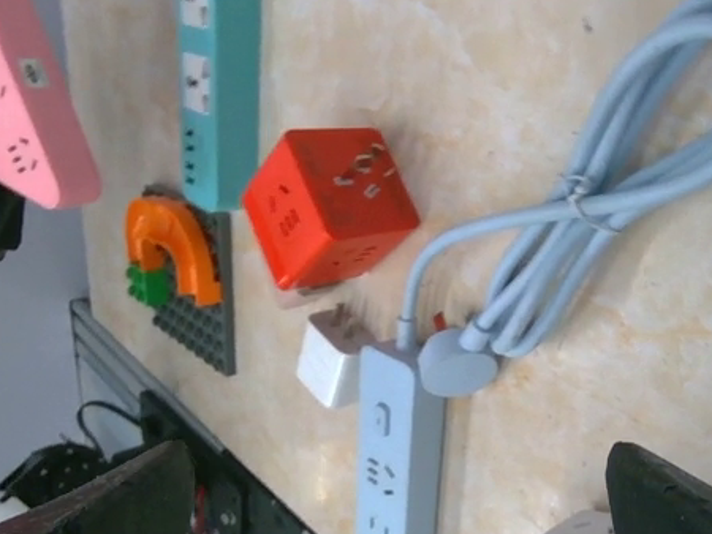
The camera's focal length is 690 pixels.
### To decrease the gap between the light blue power strip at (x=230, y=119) and the white two-pin plug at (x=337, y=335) by moving only the light blue power strip, do I sweep it right or left in the image?
[A] right
[B] left
[A]

### If a robot asked for the rightmost of the white two-pin plug and the light blue power strip picked the white two-pin plug, did it make a mistake?
[A] no
[B] yes
[A]

### If the photo were rotated 90 degrees clockwise, which would be further left: the white two-pin plug or the light blue power strip?
[A] the light blue power strip
[B] the white two-pin plug
[B]

### Suppose the image is mirrored top-to-bottom; is the white two-pin plug then positioned lower in it than the light blue power strip?
[A] yes
[B] no
[B]

